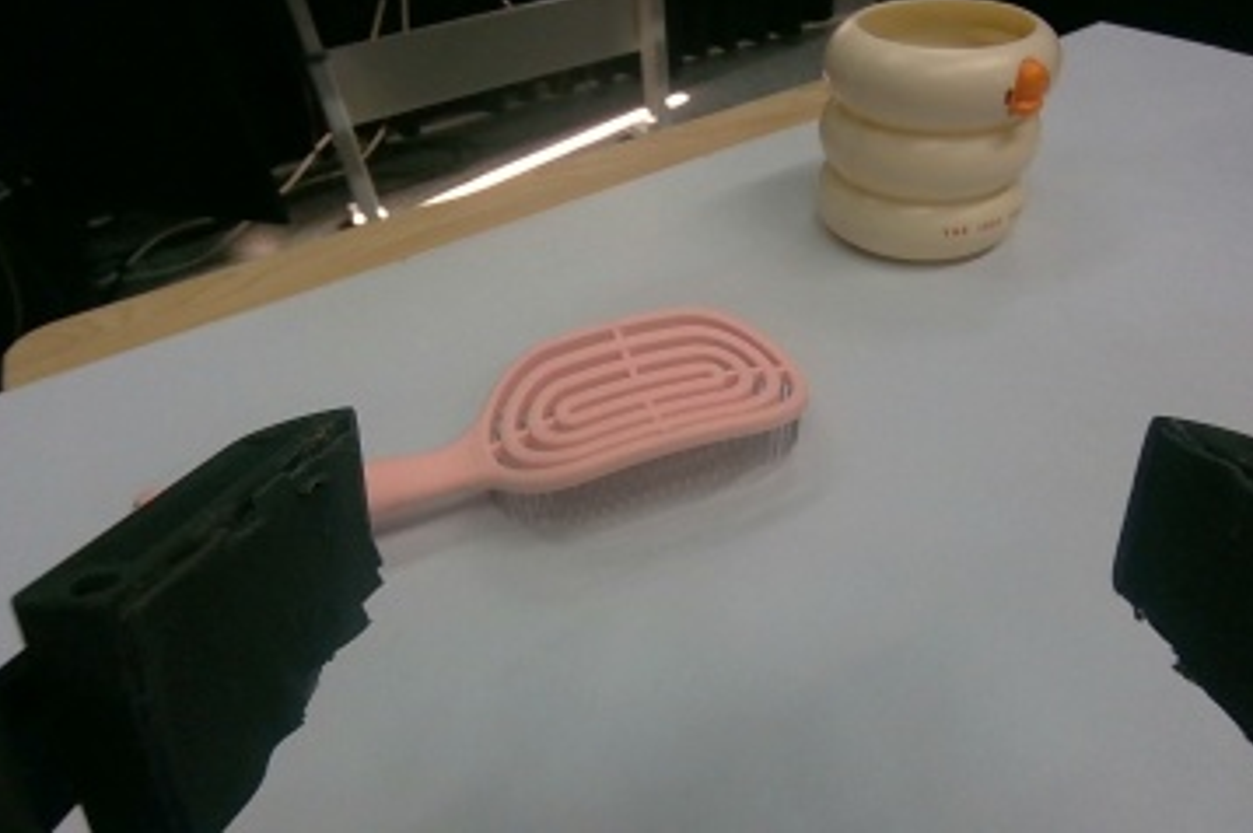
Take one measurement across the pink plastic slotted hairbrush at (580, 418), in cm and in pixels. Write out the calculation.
Physical size: about 6.3 cm
Endpoints: (560, 339), (603, 505)
Size in the image = sqrt((603 - 560)^2 + (505 - 339)^2) = 171 px
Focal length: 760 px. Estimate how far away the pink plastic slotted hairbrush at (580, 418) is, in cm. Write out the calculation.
Depth = focal length * physical size / size in the image = 760 * 6.3 / 171 = 28.0 cm
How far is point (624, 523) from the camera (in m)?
0.260
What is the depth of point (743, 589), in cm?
23.8
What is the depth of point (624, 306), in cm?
35.7
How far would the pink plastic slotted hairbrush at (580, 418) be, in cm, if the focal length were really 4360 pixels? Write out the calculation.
Depth = focal length * physical size / size in the image = 4360 * 6.3 / 171 = 160.6 cm
